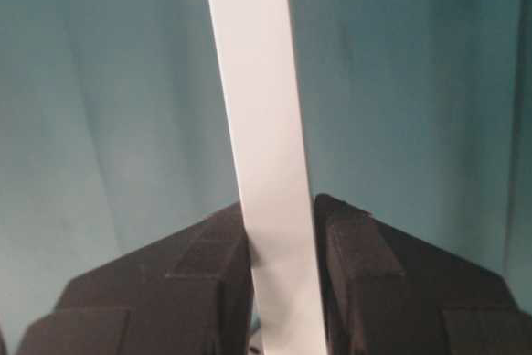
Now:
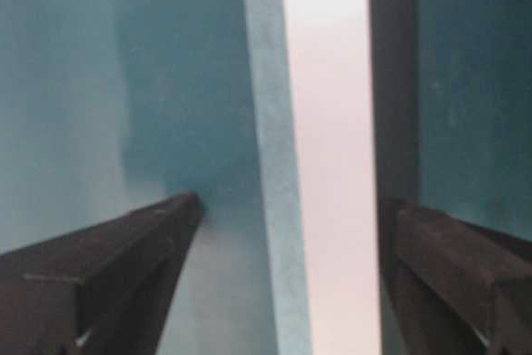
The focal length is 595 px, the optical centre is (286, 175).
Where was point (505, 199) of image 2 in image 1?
[345, 29]
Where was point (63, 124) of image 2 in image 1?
[184, 6]
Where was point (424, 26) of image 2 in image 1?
out of view
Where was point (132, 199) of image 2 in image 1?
[208, 36]
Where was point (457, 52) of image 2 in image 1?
out of view
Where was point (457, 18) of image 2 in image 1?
out of view
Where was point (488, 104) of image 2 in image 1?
out of view
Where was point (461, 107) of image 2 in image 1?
out of view
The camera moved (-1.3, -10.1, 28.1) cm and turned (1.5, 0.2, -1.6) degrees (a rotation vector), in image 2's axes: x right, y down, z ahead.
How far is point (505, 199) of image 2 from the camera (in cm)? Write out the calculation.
Match in image 1: (345, 29)
Lens distortion: small
Without the rotation = (345, 29) rotated by (-1.5, -0.2, 1.6) degrees = (346, 47)
Disparity in x = 346 - 505 = -159 px
Pixels from centre = 346 - 286 = 60 px
Depth = (focal length × move right - pixels from centre × move ahead) / disparity = (595 × (-1.3) - 60 × 28.1) / (-159) = (-773.5 - 1686) / (-159) = -2459.5 / (-159) = 15.5 cm
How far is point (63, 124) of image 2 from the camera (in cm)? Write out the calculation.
Match in image 1: (184, 6)
Lens distortion: small
Without the rotation = (184, 6) rotated by (-1.5, -0.2, 1.6) degrees = (187, 20)
Disparity in x = 187 - 63 = 124 px
Pixels from centre = 187 - 286 = -99 px
Depth = (focal length × move right - pixels from centre × move ahead) / disparity = (595 × (-1.3) - (-99) × 28.1) / 124 = (-773.5 - (-2781.9)) / 124 = 2008.4 / 124 = 16.2 cm
